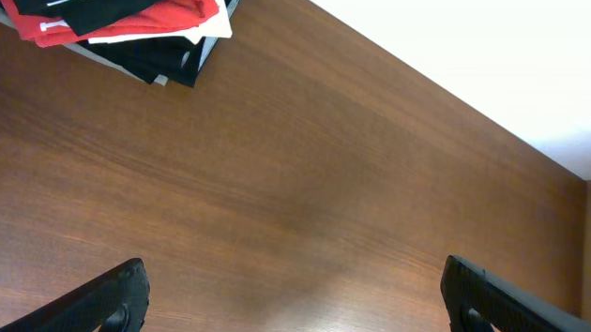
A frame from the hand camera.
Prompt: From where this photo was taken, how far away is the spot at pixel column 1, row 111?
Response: 38.0 cm

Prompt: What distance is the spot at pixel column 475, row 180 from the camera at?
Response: 72.6 cm

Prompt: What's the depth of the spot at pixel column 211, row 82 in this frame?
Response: 49.3 cm

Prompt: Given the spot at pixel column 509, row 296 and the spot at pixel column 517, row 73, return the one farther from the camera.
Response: The spot at pixel column 517, row 73

